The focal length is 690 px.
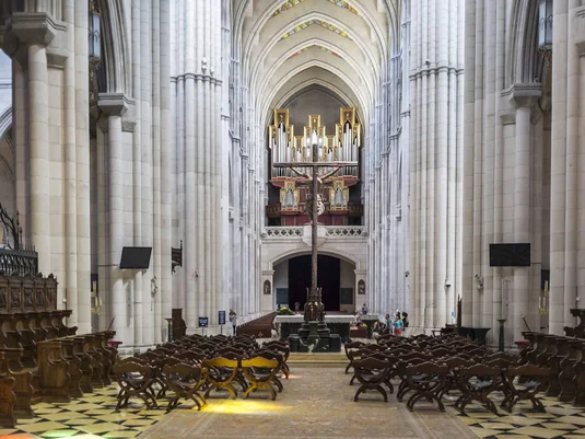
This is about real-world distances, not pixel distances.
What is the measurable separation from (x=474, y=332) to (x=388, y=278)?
2168 cm

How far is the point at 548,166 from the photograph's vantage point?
60.6 feet

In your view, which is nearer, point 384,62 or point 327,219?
point 384,62

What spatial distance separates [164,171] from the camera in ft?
63.1

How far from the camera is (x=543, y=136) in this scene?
59.1 ft

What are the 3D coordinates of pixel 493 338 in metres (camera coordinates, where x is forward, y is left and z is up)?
(17.53, -5.11, -3.03)

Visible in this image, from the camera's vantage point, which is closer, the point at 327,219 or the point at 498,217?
the point at 498,217

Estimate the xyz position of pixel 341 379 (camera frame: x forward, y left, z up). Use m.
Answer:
(14.40, -1.02, -3.32)

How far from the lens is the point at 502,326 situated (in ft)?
53.2

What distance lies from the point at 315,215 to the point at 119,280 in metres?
7.14

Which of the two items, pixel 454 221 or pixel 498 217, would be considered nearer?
pixel 498 217

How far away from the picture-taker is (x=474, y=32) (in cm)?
1937

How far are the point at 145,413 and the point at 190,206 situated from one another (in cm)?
1696

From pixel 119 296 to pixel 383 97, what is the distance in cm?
2919

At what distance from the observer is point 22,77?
13.0 metres

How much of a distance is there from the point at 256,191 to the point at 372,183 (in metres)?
8.16

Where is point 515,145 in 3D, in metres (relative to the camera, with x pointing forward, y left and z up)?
(17.33, -5.61, 1.87)

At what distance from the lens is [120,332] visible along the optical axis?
55.7 feet

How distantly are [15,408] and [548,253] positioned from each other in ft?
47.6

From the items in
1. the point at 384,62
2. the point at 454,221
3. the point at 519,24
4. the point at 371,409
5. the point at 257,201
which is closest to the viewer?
the point at 371,409

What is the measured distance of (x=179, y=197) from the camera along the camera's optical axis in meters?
26.4

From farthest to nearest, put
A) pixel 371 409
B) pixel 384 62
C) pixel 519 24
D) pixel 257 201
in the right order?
pixel 257 201 > pixel 384 62 > pixel 519 24 > pixel 371 409

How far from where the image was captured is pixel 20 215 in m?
12.9
